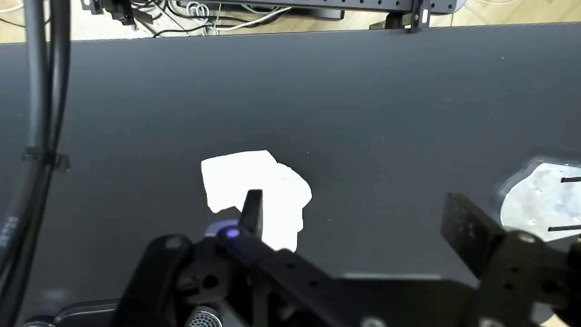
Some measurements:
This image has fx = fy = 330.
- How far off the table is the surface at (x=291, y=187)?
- 0.022 meters.
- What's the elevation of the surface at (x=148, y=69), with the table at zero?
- 0.000 meters.
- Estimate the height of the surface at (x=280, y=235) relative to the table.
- 0.017 meters.
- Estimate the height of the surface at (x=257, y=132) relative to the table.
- 0.000 meters.
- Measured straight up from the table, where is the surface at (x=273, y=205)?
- 0.023 meters.
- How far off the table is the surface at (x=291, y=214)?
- 0.018 meters.
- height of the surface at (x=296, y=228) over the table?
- 0.017 meters.
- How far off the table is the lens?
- 0.592 meters.
